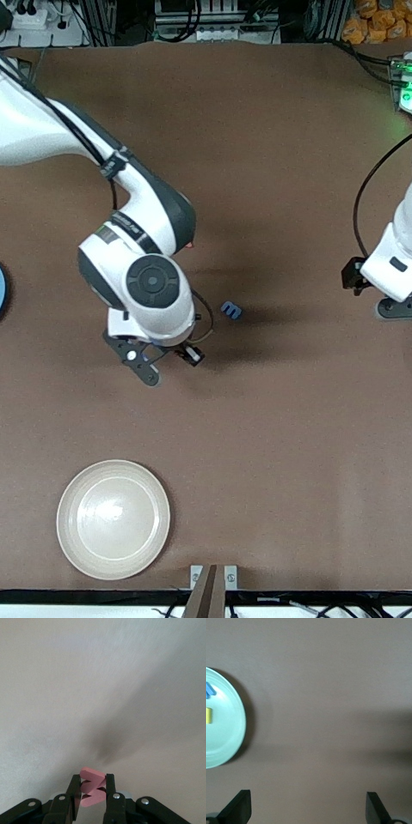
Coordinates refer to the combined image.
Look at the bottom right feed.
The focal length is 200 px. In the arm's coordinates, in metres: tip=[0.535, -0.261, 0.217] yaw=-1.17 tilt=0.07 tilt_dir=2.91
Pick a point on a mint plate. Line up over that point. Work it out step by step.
Mint plate: at (228, 740)
Going straight down, the gripper lands at: (321, 741)
Offset right in the picture ≈ -0.184 m
Offset up in the picture ≈ 0.005 m
Picture right, in the arm's axes = (cos(yaw), sin(yaw)) = (cos(-1.17), sin(-1.17)) = (0.390, -0.921)
Picture up, in the arm's axes = (-sin(yaw), cos(yaw)) = (0.921, 0.390)
Move = offset right * picture right + offset up * picture up = -0.184 * (0.390, -0.921) + 0.005 * (0.921, 0.390) = (-0.067, 0.171) m
Goal = tip + move = (0.535, -0.261) + (-0.067, 0.171) = (0.468, -0.090) m
Length of the move = sqrt((-0.067)^2 + 0.171^2) = 0.184 m
Lined up already (within 0.02 m)? 0.184 >= 0.02, so no
